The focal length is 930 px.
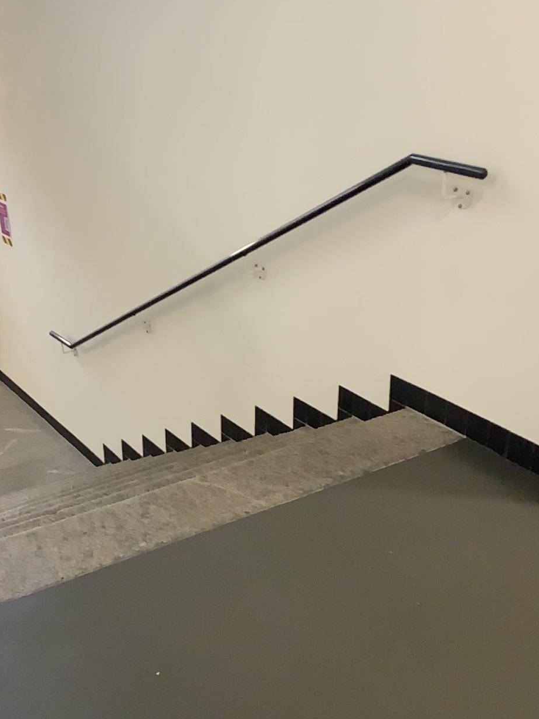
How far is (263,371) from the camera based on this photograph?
4.19 m

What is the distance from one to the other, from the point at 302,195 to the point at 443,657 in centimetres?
202

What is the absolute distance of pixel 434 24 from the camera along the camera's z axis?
2.94 meters

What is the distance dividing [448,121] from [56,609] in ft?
6.16

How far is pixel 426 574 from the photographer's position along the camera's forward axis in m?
2.48

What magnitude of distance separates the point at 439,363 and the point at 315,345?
0.70 meters

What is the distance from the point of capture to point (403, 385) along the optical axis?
3439 millimetres

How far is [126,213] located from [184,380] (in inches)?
36.7

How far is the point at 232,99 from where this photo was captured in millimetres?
3919

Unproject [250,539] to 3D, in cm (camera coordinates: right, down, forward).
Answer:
(-5, 51, 264)

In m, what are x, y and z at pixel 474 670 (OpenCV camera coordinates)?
(0.47, 0.71, 2.12)

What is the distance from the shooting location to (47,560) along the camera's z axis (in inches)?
98.4

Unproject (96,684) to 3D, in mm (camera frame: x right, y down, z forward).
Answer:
(-394, 739, 2066)

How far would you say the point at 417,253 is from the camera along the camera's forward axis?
3.23 meters

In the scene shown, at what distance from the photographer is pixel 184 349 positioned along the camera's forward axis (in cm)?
474

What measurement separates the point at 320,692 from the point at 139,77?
333 cm

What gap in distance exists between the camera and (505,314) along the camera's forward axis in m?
2.96
